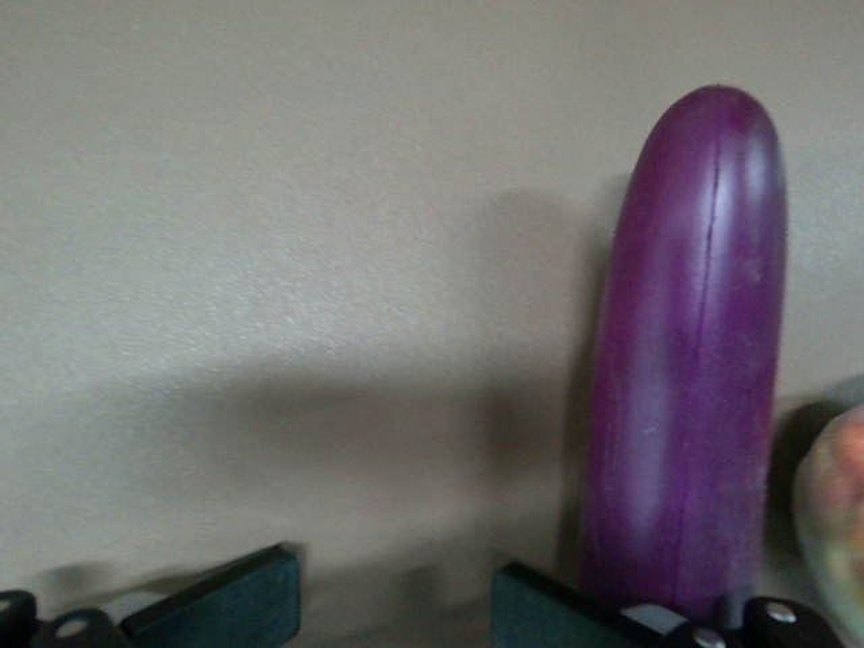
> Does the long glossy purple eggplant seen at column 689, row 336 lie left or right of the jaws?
right
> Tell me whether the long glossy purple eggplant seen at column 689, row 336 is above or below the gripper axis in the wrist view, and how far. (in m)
0.066 up
